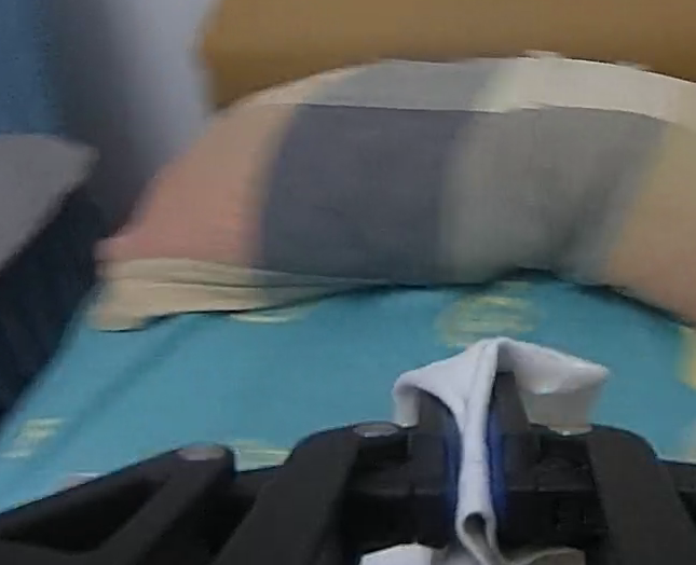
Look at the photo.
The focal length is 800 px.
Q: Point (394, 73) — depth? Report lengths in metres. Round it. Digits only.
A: 0.71
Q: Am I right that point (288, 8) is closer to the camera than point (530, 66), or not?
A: No
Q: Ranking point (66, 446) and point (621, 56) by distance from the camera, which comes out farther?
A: point (621, 56)
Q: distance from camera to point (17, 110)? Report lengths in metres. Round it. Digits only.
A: 0.99
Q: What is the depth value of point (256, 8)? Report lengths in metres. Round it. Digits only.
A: 0.91
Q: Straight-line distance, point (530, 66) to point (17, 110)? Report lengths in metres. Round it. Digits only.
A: 0.68
